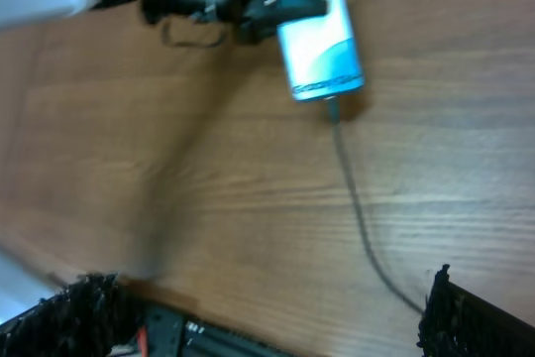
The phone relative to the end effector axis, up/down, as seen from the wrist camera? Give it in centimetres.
That's 5.2 centimeters up, gripper frame.
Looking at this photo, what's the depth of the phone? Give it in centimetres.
The depth is 34.5 centimeters.
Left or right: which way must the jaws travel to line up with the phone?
My answer: right.
